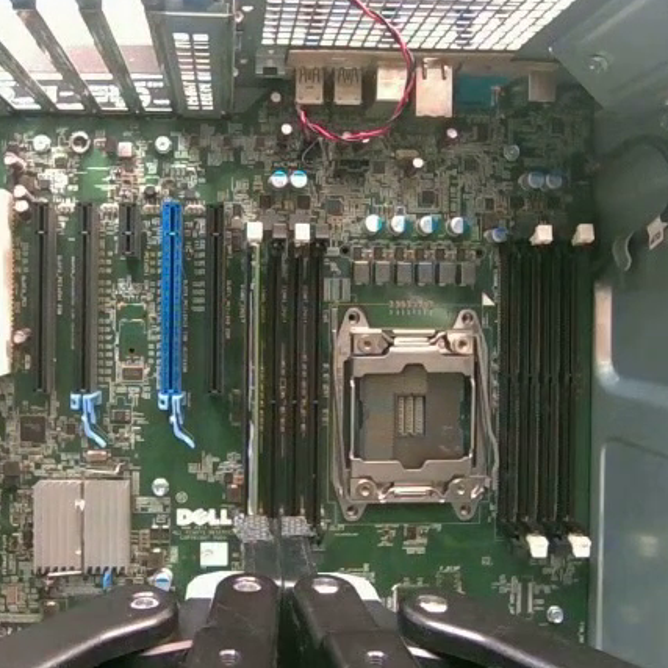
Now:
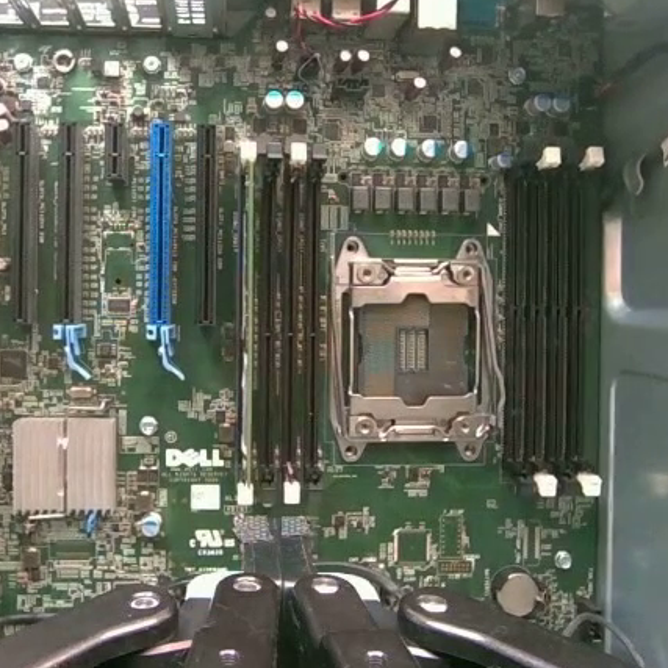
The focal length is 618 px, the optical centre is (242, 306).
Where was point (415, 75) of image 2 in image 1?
[414, 155]
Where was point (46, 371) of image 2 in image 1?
[63, 435]
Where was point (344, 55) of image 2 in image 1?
[346, 135]
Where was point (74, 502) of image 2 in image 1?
[90, 560]
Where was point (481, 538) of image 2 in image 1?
[476, 593]
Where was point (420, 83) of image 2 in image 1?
[418, 163]
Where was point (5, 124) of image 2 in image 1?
[25, 205]
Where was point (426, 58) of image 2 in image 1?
[424, 137]
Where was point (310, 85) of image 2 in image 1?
[314, 163]
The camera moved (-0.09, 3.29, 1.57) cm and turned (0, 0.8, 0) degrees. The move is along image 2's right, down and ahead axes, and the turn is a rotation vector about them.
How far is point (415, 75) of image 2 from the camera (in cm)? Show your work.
Match in image 1: (414, 155)
Lens distortion: small
With the camera's turn undone = (414, 155) rotated by (0, -0.8, 0) degrees = (405, 156)
Shift in y = 156 - 75 = 81 px
Pixels from centre = 156 - 306 = -150 px
Depth = (focal length * move down - pixels from centre * move ahead) / shift = (618 * 3.29 - (-150) * 1.57) / 81 = (2033.22 - (-235.5)) / 81 = 2268.72 / 81 = 28.0 cm
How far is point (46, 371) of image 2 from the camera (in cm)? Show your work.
Match in image 1: (63, 435)
Lens distortion: small
With the camera's turn undone = (63, 435) rotated by (0, -0.8, 0) degrees = (54, 436)
Shift in y = 436 - 371 = 65 px
Pixels from centre = 436 - 306 = 130 px
Depth = (focal length * move down - pixels from centre * move ahead) / shift = (618 * 3.29 - 130 * 1.57) / 65 = (2033.22 - 204.1) / 65 = 1829.12 / 65 = 28.1 cm
